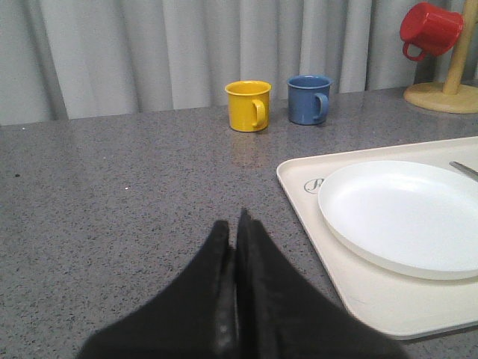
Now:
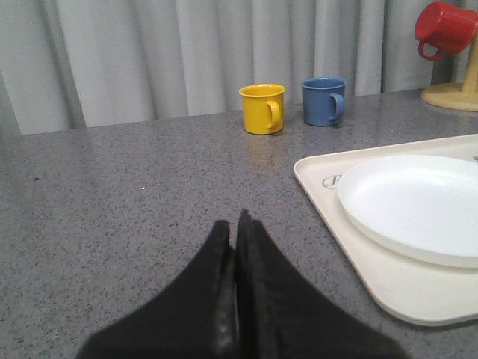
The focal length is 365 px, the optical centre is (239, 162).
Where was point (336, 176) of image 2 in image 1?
[318, 180]
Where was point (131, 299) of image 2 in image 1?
[114, 309]
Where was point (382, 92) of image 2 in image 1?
[366, 90]
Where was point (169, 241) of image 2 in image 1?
[151, 246]
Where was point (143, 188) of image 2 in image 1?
[126, 188]
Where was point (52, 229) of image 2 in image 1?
[34, 232]
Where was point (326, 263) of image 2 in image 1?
[304, 272]
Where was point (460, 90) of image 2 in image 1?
[441, 90]
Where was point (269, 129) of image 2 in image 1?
[253, 127]
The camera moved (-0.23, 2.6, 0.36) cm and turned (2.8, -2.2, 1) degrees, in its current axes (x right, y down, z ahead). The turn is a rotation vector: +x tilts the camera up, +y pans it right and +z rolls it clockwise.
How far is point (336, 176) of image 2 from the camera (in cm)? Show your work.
In image 1: (318, 180)
Lens distortion: small
With the camera's turn undone = (318, 180) rotated by (-2.8, 2.2, -1) degrees = (334, 197)
Shift in y = 197 − 176 = 21 px
Pixels from centre = 197 − 162 = 35 px
Depth = (focal length × move down − pixels from centre × move ahead) / shift = (365 × 2.6 − 35 × 0.36) / 21 = (949 − 12.6) / 21 = 936.4 / 21 = 44.6 cm
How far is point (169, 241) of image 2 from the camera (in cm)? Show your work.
In image 1: (151, 246)
Lens distortion: small
With the camera's turn undone = (151, 246) rotated by (-2.8, 2.2, -1) degrees = (166, 266)
Shift in y = 266 − 241 = 25 px
Pixels from centre = 266 − 162 = 104 px
Depth = (focal length × move down − pixels from centre × move ahead) / shift = (365 × 2.6 − 104 × 0.36) / 25 = (949 − 37.44) / 25 = 911.56 / 25 = 36.5 cm
